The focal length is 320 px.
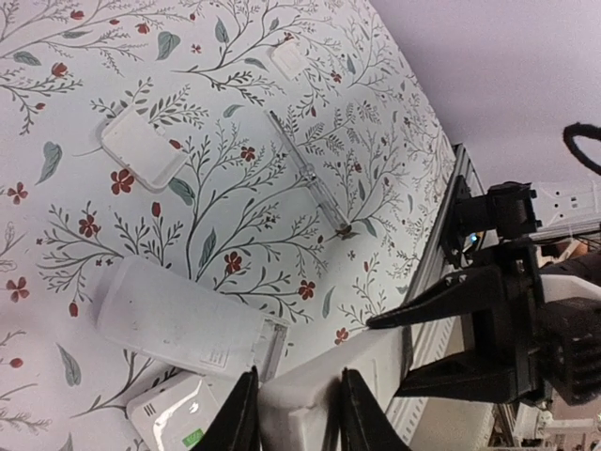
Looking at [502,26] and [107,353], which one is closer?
[107,353]

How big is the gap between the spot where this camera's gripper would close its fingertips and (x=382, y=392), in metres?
0.063

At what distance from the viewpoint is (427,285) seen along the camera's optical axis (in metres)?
0.411

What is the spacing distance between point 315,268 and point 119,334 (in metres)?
0.173

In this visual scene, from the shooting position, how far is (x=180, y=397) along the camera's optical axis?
163 mm

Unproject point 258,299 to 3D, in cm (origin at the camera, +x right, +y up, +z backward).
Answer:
(-3.0, -5.8, -23.5)

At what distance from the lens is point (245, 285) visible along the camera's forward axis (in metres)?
0.229

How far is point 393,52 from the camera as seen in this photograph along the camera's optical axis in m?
0.497

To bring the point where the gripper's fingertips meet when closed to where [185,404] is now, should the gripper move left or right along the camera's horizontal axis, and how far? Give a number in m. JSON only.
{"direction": "left", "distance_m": 0.068}

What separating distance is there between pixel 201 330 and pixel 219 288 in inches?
1.52

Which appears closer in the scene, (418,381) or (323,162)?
(418,381)

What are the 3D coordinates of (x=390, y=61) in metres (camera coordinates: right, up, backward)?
(0.153, 0.266, -0.473)

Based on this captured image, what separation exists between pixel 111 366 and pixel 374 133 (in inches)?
14.47

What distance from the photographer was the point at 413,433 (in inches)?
13.29

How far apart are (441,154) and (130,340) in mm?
554

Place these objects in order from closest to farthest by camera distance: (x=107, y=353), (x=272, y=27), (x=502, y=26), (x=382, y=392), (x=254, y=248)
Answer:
(x=382, y=392) → (x=107, y=353) → (x=254, y=248) → (x=272, y=27) → (x=502, y=26)

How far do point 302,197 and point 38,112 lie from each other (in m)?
0.220

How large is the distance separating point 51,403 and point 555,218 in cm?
58.7

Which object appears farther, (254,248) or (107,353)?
(254,248)

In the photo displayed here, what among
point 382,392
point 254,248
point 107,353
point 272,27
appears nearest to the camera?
point 382,392

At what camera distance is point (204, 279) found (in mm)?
209

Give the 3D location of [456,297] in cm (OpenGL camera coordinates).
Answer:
(8.5, -4.1, -15.5)

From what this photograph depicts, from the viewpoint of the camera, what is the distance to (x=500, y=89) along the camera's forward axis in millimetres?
511

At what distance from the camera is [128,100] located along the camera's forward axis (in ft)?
0.624

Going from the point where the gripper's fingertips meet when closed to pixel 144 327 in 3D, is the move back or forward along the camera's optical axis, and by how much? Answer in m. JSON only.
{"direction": "forward", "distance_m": 0.066}

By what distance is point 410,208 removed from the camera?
0.415 metres

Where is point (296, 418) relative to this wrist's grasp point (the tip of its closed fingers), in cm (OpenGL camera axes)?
(-0.1, 0.3, 2.5)
